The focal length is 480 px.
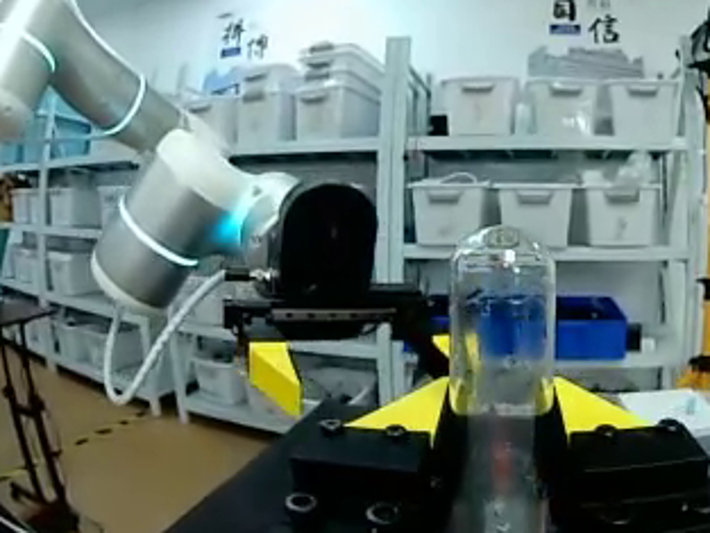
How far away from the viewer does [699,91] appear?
4.544 ft

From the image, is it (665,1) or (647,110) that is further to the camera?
(665,1)

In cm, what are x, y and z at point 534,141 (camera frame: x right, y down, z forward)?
(64.8, -46.0, 162.5)

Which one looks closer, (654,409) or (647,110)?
(654,409)

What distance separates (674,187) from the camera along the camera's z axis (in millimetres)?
1718

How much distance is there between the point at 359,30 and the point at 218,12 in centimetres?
109.3

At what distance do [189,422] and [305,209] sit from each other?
2386mm

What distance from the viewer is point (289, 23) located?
258.7 centimetres

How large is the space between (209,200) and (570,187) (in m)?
1.42

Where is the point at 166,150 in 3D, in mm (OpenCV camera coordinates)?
(-183, -99, 420)

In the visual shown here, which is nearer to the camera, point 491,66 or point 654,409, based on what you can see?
point 654,409

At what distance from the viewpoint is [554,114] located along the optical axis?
5.352 ft

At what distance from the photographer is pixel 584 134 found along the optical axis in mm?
1560

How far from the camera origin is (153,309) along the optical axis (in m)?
0.45

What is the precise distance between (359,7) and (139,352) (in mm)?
2470

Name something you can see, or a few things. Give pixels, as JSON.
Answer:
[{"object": "test tube", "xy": [500, 305]}]

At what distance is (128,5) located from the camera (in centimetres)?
310.5

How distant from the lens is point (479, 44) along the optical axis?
7.176 ft
